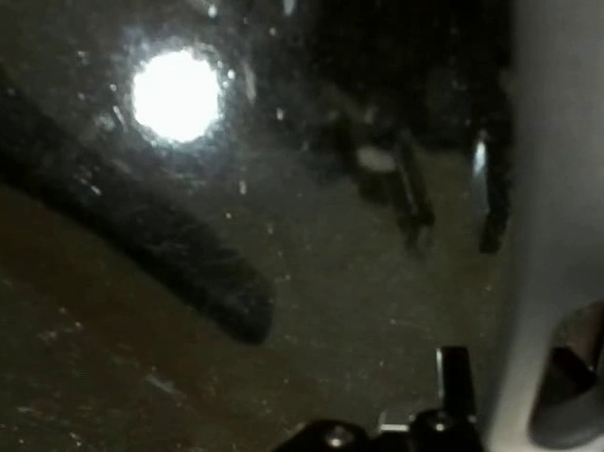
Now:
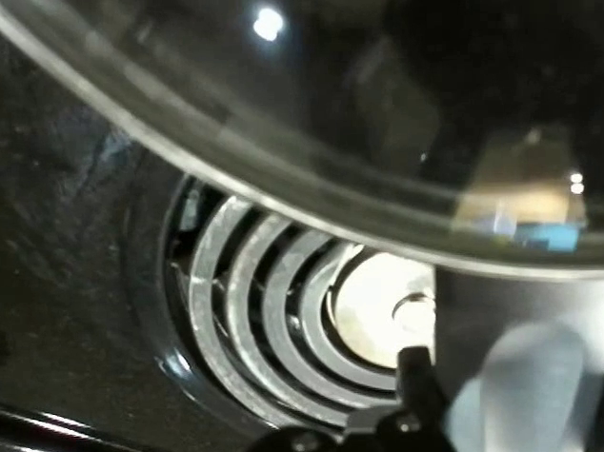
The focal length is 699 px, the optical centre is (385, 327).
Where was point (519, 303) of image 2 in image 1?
out of view
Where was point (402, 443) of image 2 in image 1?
on the gripper
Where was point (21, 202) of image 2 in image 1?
out of view
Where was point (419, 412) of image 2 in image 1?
on the gripper
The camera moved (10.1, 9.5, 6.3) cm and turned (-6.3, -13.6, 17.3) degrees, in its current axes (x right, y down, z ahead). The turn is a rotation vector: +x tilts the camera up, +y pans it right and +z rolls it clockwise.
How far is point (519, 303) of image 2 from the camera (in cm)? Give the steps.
Match in image 1: out of view, so can't triangulate
Depth ≈ 14.8 cm
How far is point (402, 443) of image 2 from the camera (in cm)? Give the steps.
Match in image 1: it moves with the camera, so can't triangulate
Depth ≈ 12.2 cm
